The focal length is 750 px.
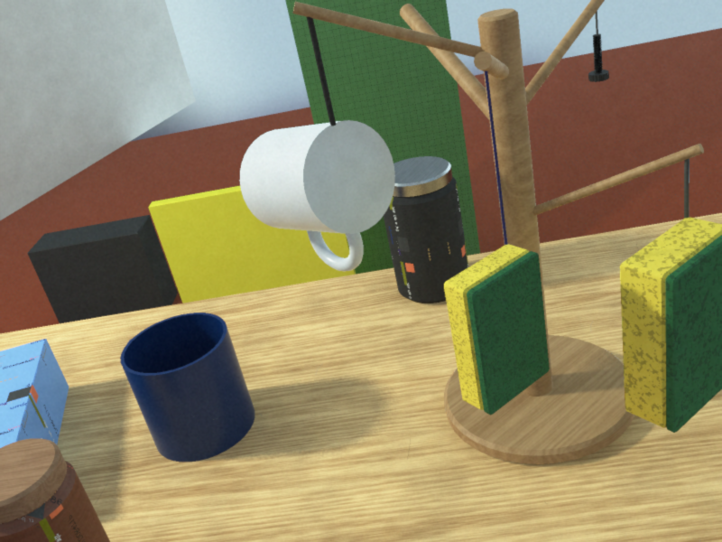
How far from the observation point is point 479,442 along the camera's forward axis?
0.56 m

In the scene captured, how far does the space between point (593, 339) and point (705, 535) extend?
225mm

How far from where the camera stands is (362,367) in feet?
2.29

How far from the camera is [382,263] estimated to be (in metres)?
2.45

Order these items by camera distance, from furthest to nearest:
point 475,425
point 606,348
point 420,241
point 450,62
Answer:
1. point 420,241
2. point 606,348
3. point 475,425
4. point 450,62

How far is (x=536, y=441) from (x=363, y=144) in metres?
0.25

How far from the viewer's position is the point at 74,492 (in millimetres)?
433

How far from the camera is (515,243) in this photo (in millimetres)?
531

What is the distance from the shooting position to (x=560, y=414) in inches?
22.45

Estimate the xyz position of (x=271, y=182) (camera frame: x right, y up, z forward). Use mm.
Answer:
(-62, 61, 517)

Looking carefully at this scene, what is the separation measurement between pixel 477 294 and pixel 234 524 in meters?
0.28

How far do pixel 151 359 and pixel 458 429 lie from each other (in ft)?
0.91

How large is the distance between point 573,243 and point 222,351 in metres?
0.42

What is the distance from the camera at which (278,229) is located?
2165 millimetres

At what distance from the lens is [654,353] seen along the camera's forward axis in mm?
445

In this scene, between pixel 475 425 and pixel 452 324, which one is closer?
pixel 452 324

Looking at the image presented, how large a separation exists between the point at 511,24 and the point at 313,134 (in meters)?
0.14

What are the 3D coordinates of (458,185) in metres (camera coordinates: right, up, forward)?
(0.301, 0.264, 2.320)

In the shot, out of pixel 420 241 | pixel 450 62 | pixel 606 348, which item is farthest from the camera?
pixel 420 241

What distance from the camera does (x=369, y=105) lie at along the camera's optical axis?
7.227 feet

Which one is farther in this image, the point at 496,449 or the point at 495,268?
the point at 496,449

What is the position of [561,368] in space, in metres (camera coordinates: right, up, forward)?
(0.166, -0.080, 0.618)

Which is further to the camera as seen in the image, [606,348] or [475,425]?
[606,348]
